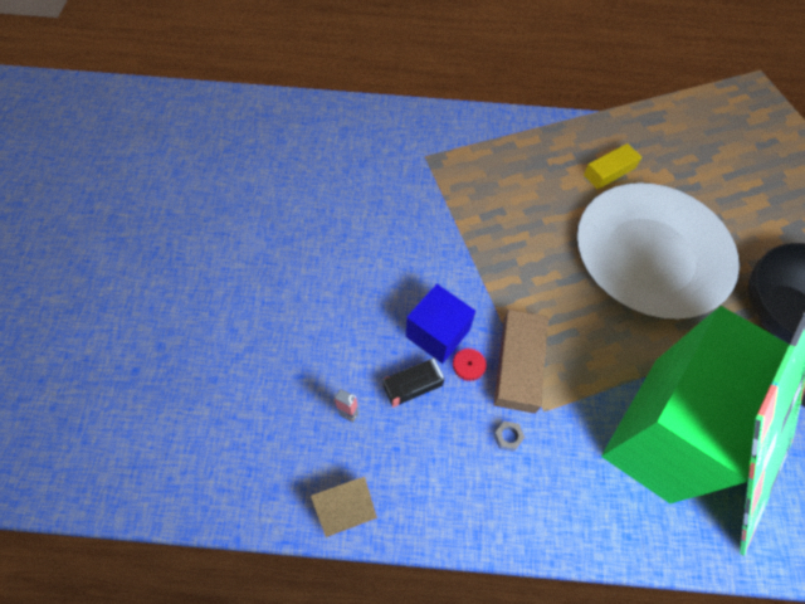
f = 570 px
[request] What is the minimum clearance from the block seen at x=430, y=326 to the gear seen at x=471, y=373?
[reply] Approx. 0.5 cm
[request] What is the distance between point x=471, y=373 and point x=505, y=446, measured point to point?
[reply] Approx. 8.2 cm
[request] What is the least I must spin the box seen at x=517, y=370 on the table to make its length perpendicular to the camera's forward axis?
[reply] Approx. 79 deg
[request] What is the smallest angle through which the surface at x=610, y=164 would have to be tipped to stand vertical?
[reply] Approx. 89 deg
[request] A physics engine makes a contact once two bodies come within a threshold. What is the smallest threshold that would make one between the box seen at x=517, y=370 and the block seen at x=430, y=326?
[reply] Approx. 3.5 cm
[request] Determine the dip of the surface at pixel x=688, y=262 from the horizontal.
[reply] Approx. 1 deg
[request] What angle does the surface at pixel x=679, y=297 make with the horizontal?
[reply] Approx. 24 deg
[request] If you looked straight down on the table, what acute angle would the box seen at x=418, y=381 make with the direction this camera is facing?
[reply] Approx. 63 deg
